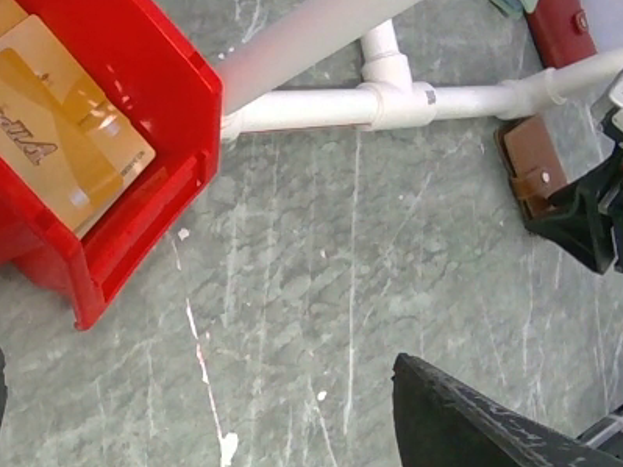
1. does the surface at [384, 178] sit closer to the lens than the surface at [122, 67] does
Nope
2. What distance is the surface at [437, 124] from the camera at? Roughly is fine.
The scene depth at the surface at [437, 124] is 582 millimeters.
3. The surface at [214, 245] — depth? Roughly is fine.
From the viewpoint of this photo, the surface at [214, 245] is 403 millimeters away.
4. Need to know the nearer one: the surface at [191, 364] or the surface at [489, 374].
Out of the surface at [191, 364] and the surface at [489, 374], closest to the camera is the surface at [191, 364].
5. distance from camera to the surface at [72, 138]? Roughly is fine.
The depth of the surface at [72, 138] is 331 millimeters.
